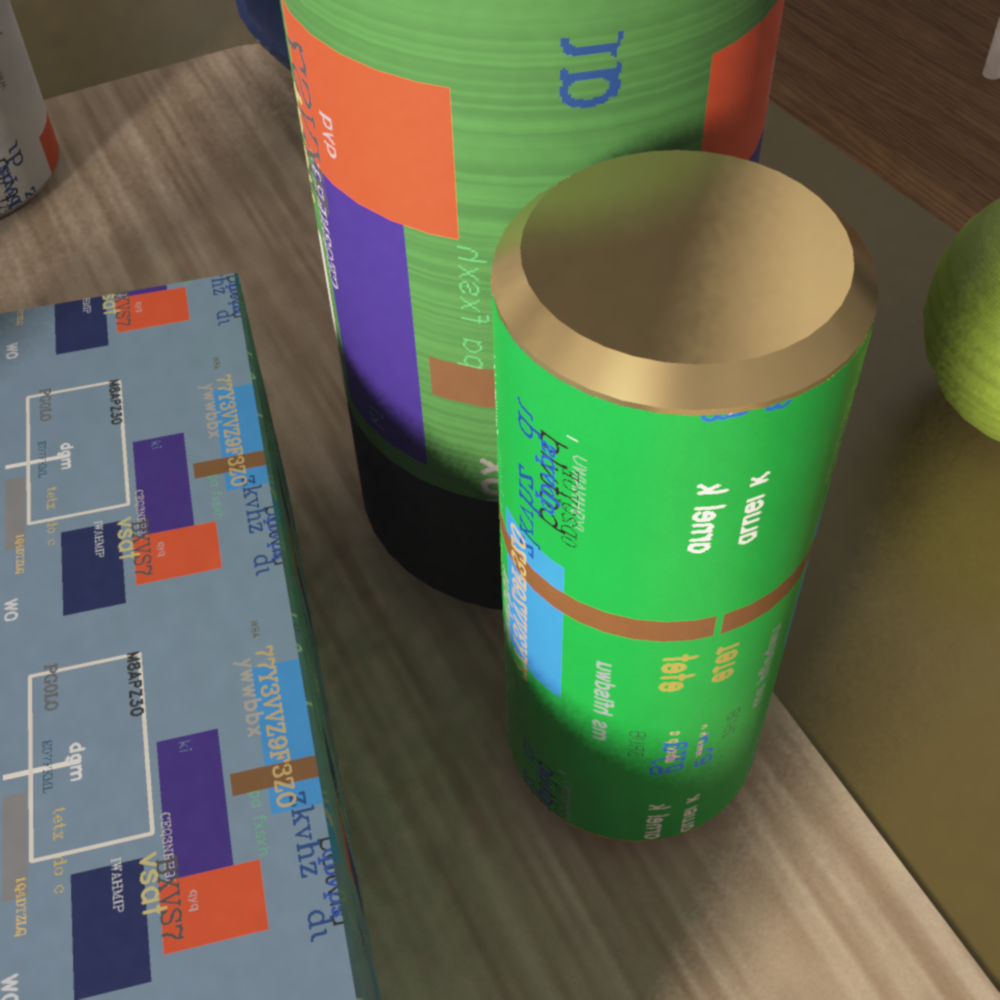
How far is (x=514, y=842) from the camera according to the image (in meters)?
0.260

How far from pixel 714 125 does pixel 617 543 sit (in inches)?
2.96

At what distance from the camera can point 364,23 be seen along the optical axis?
0.625 ft

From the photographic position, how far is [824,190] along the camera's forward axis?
0.397m

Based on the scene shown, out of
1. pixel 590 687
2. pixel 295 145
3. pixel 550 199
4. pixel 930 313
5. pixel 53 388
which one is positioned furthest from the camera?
pixel 295 145

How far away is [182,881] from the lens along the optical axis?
7.10 inches

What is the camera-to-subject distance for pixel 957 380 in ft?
0.998

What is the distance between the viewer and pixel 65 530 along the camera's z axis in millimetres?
222

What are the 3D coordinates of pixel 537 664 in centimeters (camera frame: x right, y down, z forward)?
(0.7, 2.9, 22.1)

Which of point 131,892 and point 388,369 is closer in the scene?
point 131,892

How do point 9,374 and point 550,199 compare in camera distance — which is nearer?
point 550,199

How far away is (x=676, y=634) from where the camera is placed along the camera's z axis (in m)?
0.197

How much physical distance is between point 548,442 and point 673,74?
0.064m

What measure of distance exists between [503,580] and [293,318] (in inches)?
6.54

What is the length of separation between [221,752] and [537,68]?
0.113 m

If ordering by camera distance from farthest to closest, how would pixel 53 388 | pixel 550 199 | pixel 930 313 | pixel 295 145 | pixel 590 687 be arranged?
pixel 295 145 → pixel 930 313 → pixel 53 388 → pixel 590 687 → pixel 550 199

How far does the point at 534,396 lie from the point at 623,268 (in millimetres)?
21

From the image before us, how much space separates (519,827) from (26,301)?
21.9 cm

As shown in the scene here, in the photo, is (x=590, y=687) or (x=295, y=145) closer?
(x=590, y=687)

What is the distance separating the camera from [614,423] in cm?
16.3

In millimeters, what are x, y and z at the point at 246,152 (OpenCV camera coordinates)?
(-83, -114, 415)

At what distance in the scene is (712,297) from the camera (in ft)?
0.543

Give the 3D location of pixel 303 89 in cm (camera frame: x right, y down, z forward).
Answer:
(-3.4, -7.1, 21.7)
